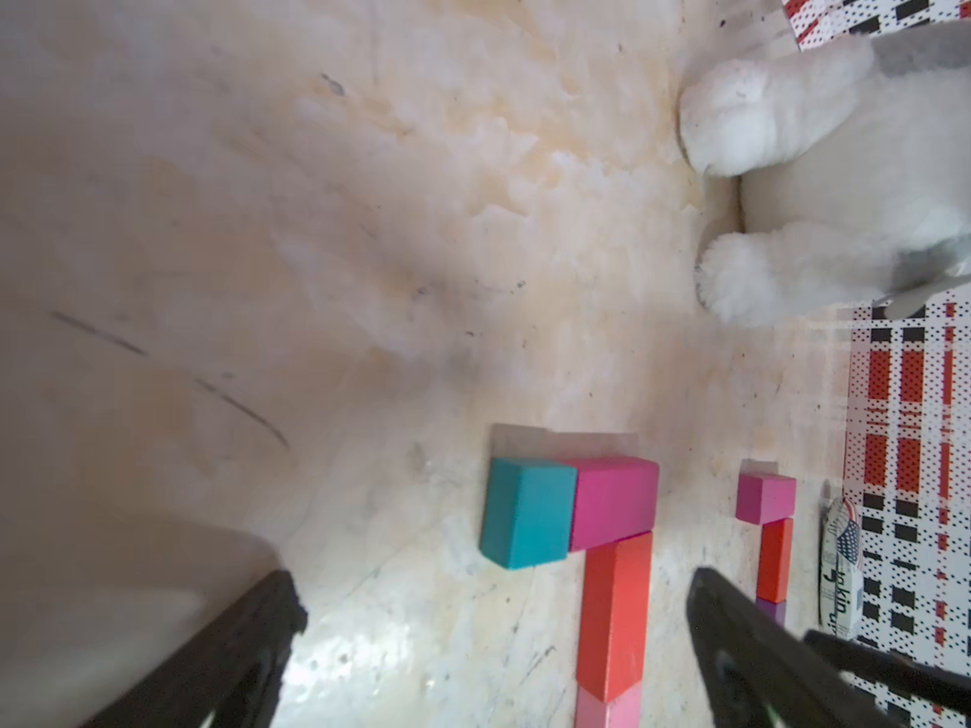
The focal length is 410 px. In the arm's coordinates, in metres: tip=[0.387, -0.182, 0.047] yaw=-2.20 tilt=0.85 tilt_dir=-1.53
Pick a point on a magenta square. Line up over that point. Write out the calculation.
Magenta square: pixel (765, 498)
Spot straight below the gripper: (414, 546)
Error right in the image ~ 0.268 m
Error up in the image ~ -0.037 m (measured in the arm's xy plane; from this camera angle, the point appears above the landing spot)
Image right, in the arm's axes = (cos(yaw), sin(yaw)) = (cos(-2.20), sin(-2.20)) = (-0.589, -0.808)
Image up, in the arm's axes = (-sin(yaw), cos(yaw)) = (0.808, -0.589)
Move = error right * image right + error up * image up = 0.268 * (-0.589, -0.808) + (-0.037) * (0.808, -0.589) = (-0.188, -0.195) m
Goal = tip + move = (0.387, -0.182) + (-0.188, -0.195) = (0.199, -0.377) m
Length of the move = sqrt((-0.188)**2 + (-0.195)**2) = 0.271 m
Lined up before the move (within 0.02 m)? 0.271 >= 0.02, so no
